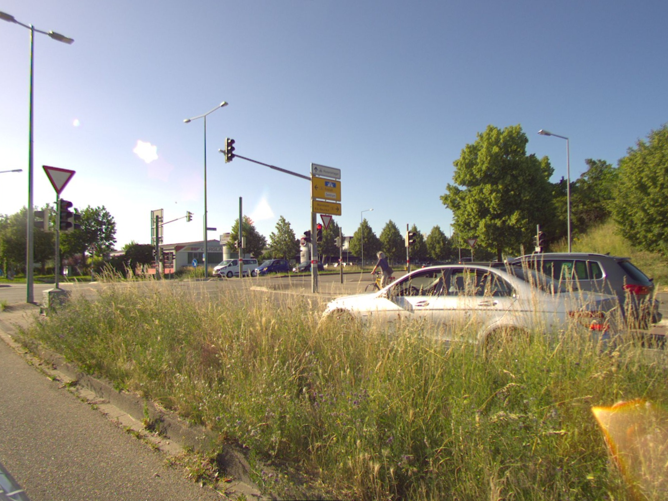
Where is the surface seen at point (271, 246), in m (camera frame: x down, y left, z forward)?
(-0.59, 10.04, 65.91)

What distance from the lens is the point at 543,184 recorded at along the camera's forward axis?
120ft

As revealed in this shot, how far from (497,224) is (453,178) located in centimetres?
706

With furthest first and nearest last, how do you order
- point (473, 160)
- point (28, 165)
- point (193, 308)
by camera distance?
1. point (473, 160)
2. point (28, 165)
3. point (193, 308)

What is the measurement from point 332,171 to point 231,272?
25248 mm

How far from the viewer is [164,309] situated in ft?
21.8

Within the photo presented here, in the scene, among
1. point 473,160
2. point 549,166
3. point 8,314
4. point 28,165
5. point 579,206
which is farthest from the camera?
point 549,166

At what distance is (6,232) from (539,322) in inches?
2594

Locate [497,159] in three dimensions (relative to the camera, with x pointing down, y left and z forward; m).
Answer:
(-7.32, -13.39, 35.17)

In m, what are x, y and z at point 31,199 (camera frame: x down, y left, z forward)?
(-1.57, 9.54, 12.61)

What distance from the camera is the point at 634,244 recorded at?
21.6m

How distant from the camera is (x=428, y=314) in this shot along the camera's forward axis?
595 centimetres

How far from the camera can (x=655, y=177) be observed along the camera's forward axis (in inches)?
767

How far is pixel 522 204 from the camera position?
3383 cm

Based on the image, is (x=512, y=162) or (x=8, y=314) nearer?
(x=8, y=314)

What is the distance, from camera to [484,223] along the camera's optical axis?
109ft

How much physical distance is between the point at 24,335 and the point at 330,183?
1458cm

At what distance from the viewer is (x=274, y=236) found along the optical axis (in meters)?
68.4

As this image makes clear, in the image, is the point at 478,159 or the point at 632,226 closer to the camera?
the point at 632,226

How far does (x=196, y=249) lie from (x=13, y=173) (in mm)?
38393

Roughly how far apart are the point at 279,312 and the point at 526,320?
832 cm

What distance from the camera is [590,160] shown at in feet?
158

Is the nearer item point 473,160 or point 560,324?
point 560,324
